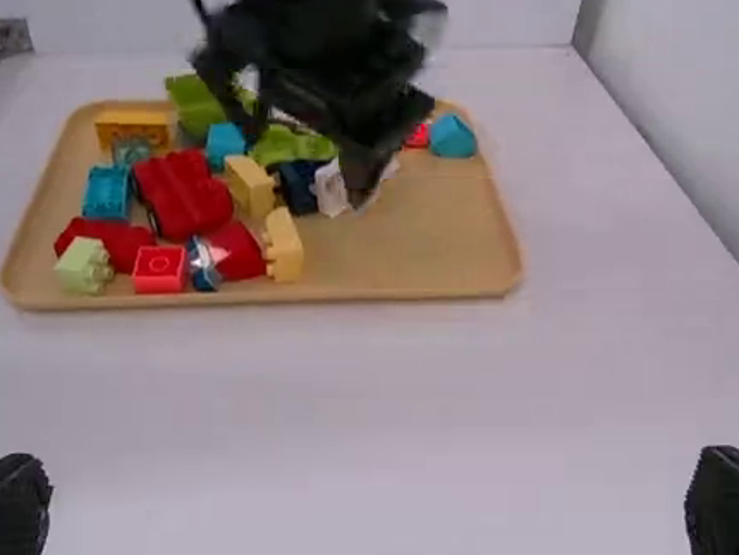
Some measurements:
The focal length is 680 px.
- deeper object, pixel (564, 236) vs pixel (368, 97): Pixel (564, 236)
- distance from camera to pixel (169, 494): 37.5 centimeters
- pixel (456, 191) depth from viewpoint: 58.3 centimeters
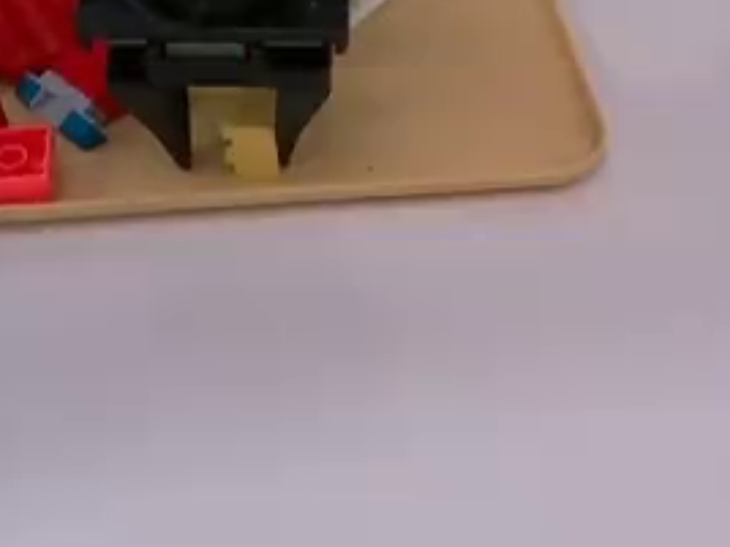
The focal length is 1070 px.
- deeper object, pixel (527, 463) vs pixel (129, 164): Pixel (129, 164)
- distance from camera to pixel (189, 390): 41.5 centimeters
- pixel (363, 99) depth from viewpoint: 52.0 centimeters
